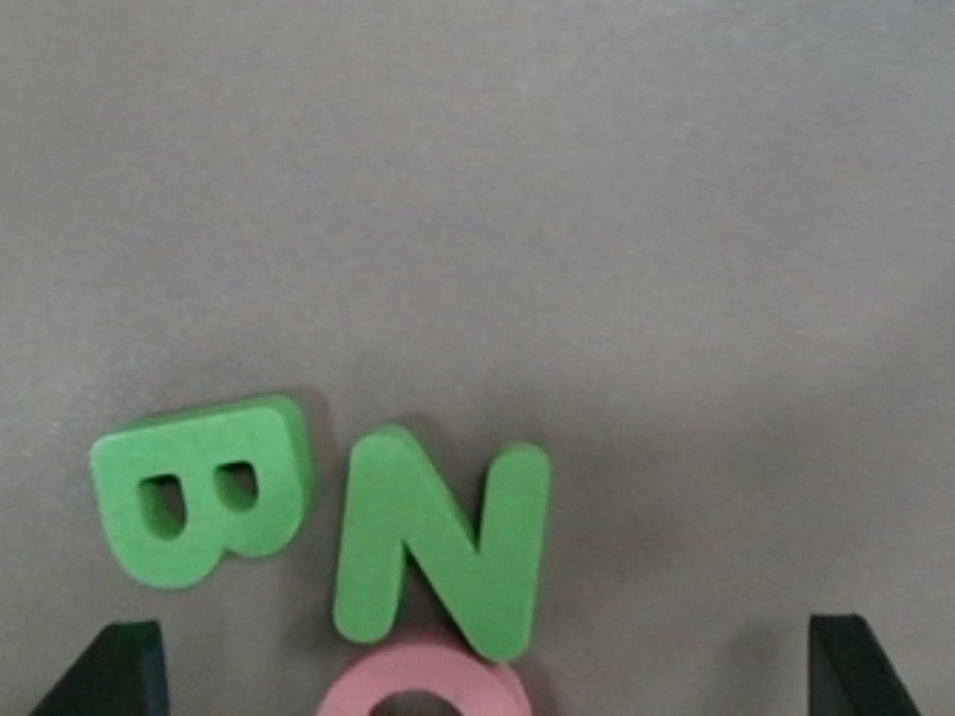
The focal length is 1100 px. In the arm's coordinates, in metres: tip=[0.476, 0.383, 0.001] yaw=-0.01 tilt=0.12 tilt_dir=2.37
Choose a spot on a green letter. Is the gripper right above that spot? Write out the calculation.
Green letter: at (405, 518)
Where the gripper would land: (487, 640)
Offset right in the image: about -0.012 m
Offset up in the image: about 0.019 m
Image right, in the arm's axes = (cos(yaw), sin(yaw)) = (cos(-0.01), sin(-0.01)) = (1.000, -0.010)
Image up, in the arm's axes = (-sin(yaw), cos(yaw)) = (0.010, 1.000)
Move = offset right * image right + offset up * image up = -0.012 * (1.000, -0.010) + 0.019 * (0.010, 1.000) = (-0.012, 0.019) m
New position = tip + move = (0.476, 0.383) + (-0.012, 0.019) = (0.464, 0.402) m
Length of the move = sqrt((-0.012)^2 + 0.019^2) = 0.022 m
Lined up (within 0.02 m)? 0.022 >= 0.02, so no
